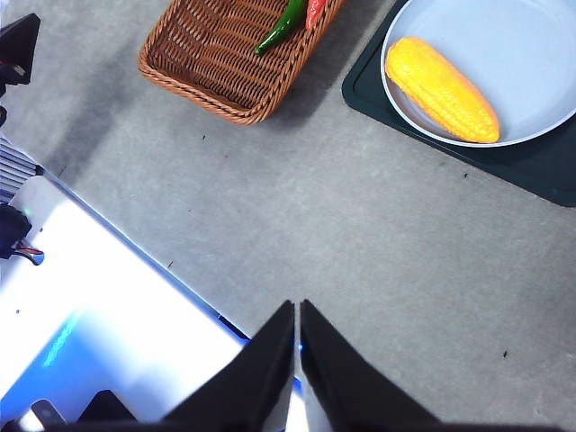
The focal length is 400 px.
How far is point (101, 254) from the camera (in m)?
0.491
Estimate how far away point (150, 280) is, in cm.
46.2
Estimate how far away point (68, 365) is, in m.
0.460
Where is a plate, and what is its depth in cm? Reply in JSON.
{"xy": [522, 63], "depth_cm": 39.8}
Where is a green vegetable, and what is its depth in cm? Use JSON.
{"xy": [281, 25], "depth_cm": 46.3}
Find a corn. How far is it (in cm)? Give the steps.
Pixel: (441, 87)
Endpoints: (392, 44), (495, 141)
Size in pixels = √((495 − 392)² + (141 − 44)²) = 141 px
Actual size ≈ 13.5 cm
Depth = focal length × actual size ÷ size in pixels = 400 × 13.5 ÷ 141 = 38.3 cm
